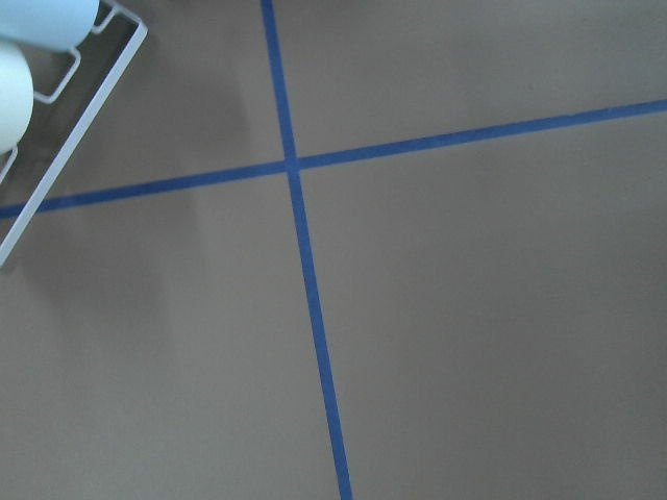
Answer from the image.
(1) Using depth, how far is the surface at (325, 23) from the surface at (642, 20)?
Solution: approx. 267 mm
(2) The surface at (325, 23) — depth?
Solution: approx. 399 mm
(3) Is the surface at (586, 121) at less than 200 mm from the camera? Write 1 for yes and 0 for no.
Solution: 0
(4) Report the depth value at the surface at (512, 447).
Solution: approx. 397 mm
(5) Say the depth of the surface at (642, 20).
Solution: approx. 406 mm
